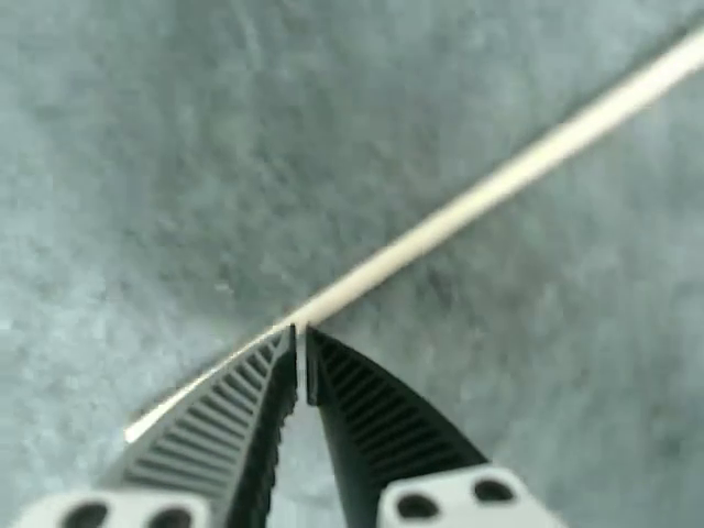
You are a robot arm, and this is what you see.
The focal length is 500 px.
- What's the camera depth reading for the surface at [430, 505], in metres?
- 0.072 meters
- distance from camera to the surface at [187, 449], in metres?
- 0.085 meters
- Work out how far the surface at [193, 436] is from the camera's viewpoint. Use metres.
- 0.088 meters
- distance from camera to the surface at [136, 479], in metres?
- 0.080 meters
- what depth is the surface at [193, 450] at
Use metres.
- 0.085 meters
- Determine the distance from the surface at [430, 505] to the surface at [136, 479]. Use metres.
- 0.046 meters
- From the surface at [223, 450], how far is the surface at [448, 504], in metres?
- 0.038 meters
